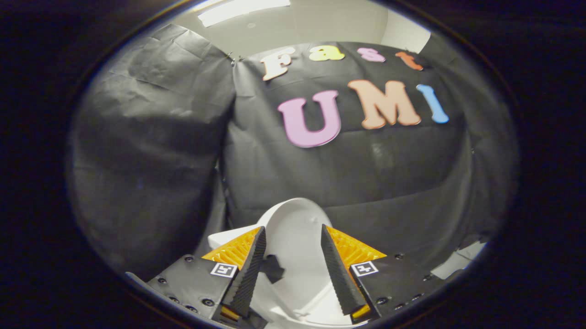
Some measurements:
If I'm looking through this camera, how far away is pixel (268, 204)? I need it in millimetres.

673 millimetres

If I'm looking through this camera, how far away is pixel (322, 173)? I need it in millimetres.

639 millimetres

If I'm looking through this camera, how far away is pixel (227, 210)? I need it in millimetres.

685 millimetres

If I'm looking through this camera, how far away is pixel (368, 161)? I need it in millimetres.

585 millimetres

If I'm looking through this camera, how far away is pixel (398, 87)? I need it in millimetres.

517 millimetres

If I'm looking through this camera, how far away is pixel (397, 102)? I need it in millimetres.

523 millimetres

